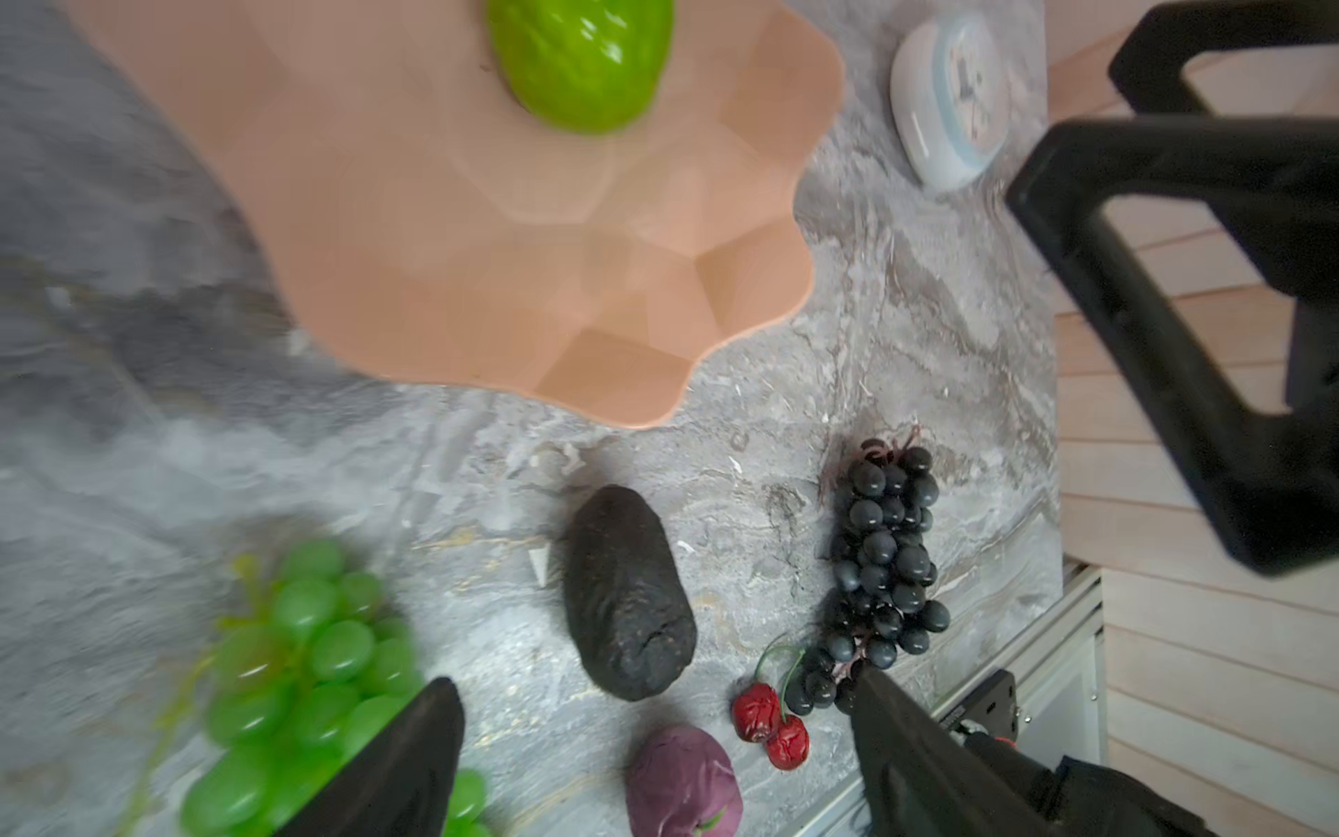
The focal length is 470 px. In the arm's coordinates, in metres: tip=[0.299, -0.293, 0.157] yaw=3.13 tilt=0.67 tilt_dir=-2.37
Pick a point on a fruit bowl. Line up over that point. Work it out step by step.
Fruit bowl: at (490, 251)
Going straight down, the gripper lands at: (508, 541)
Gap right in the picture ≈ -0.010 m
Gap up in the picture ≈ 0.118 m
Picture right, in the arm's axes = (cos(yaw), sin(yaw)) = (cos(3.13), sin(3.13)) = (-1.000, 0.012)
Picture up, in the arm's axes = (-sin(yaw), cos(yaw)) = (-0.012, -1.000)
Move = gap right × picture right + gap up × picture up = -0.010 × (-1.000, 0.012) + 0.118 × (-0.012, -1.000) = (0.009, -0.118) m
Target = tip + move = (0.299, -0.293) + (0.009, -0.118) = (0.308, -0.411) m
Distance to move = √(0.009² + (-0.118)²) = 0.118 m
Lined up to begin with (within 0.02 m)? 0.118 ≥ 0.02, so no
